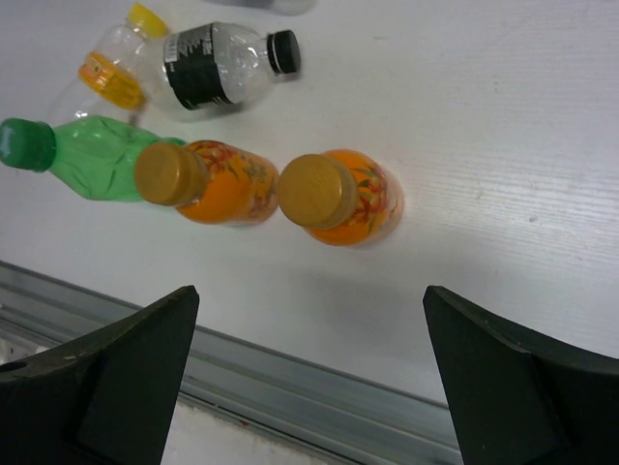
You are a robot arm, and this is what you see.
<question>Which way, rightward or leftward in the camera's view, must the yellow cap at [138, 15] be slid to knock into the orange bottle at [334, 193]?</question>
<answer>rightward</answer>
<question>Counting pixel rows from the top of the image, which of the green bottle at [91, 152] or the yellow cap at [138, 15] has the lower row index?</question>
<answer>the yellow cap</answer>
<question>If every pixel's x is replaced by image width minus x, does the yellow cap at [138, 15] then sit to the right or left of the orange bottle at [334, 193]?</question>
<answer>right</answer>
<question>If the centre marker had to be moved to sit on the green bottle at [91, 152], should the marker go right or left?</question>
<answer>left</answer>
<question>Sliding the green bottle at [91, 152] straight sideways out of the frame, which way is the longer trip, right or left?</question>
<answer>right</answer>
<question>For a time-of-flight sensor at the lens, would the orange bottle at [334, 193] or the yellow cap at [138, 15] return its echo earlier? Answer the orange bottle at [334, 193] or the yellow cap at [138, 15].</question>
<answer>the orange bottle</answer>
